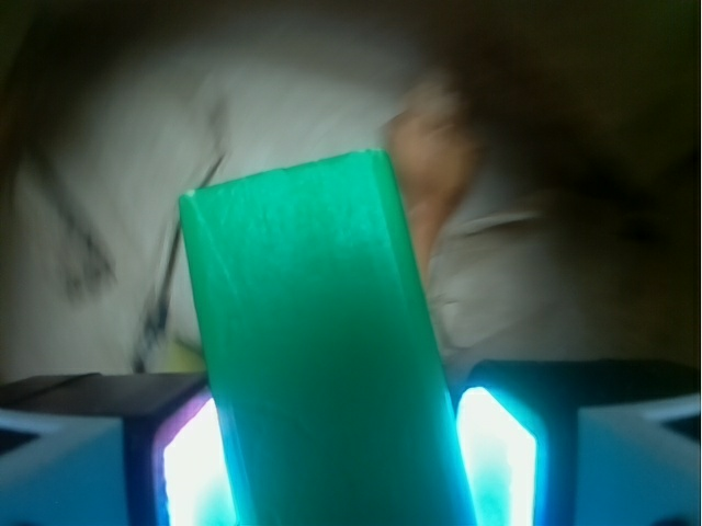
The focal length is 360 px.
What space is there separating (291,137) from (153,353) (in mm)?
107

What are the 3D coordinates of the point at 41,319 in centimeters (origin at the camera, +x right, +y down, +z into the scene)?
(-12.9, 2.3, 15.0)

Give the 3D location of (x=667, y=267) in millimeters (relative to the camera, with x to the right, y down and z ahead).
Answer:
(145, 0, 145)

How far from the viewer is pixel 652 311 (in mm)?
144

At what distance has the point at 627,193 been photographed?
146 millimetres

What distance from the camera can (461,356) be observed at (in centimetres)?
14.6

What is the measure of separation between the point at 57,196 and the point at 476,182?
0.180 m

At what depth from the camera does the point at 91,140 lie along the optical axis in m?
0.152

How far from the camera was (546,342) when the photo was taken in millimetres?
145

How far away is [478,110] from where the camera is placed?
14.7 cm

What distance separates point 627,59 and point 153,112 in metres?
0.214

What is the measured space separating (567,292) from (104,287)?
19.4cm

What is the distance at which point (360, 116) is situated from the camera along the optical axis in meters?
0.149

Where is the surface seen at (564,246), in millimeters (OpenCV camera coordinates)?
(96, -9, 146)

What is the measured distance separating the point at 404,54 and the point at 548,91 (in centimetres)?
6.4

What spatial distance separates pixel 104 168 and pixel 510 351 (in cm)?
18.9

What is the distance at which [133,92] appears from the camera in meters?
0.151

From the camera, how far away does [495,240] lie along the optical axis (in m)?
0.146
